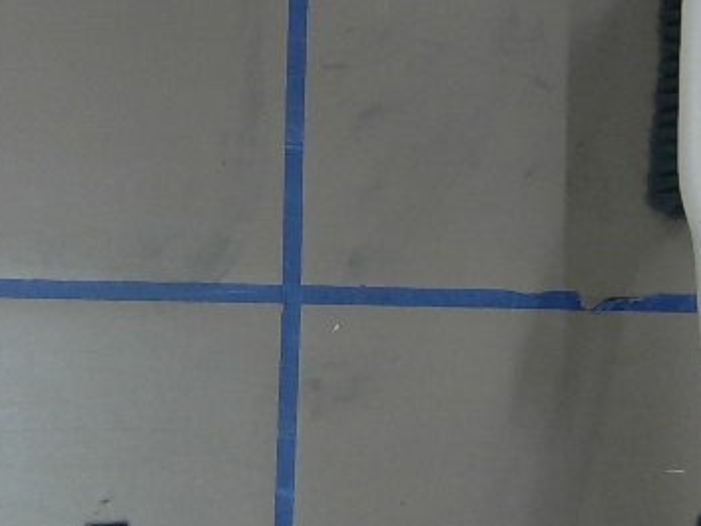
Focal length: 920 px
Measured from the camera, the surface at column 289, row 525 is 49.5 cm away.
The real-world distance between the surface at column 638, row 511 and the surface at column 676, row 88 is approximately 22.7 cm.
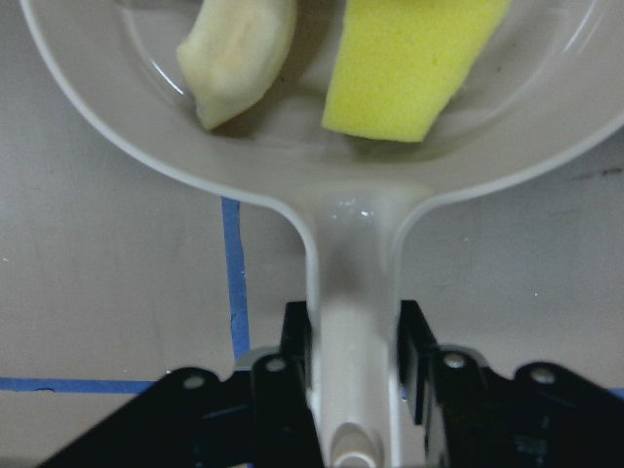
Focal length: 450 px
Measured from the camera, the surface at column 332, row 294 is 14.5 cm away.
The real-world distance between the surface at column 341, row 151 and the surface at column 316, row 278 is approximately 6.4 cm.
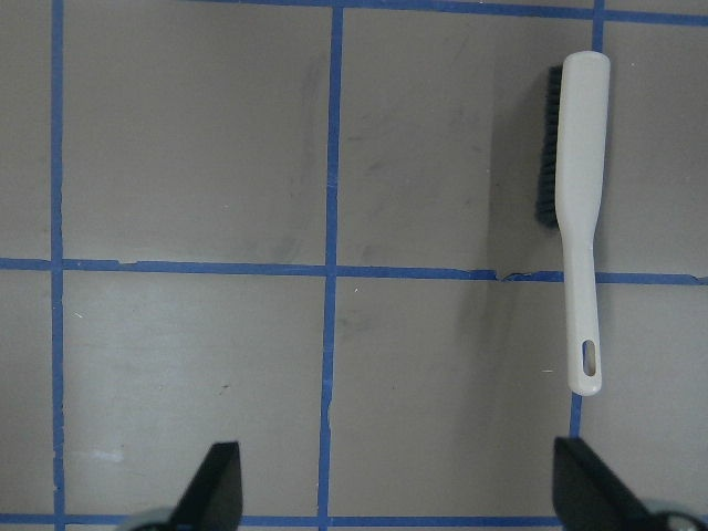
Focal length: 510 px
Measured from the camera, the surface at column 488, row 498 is 49.3 cm away.
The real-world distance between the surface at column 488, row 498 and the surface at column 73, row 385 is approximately 40.4 cm.
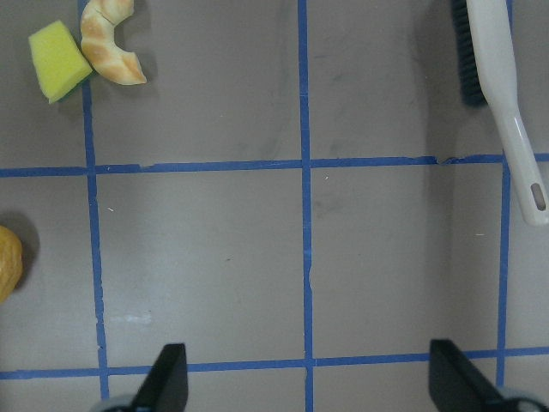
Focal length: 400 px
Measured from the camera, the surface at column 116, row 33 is 44.3 cm away.
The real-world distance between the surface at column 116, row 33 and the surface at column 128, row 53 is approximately 3.8 cm.
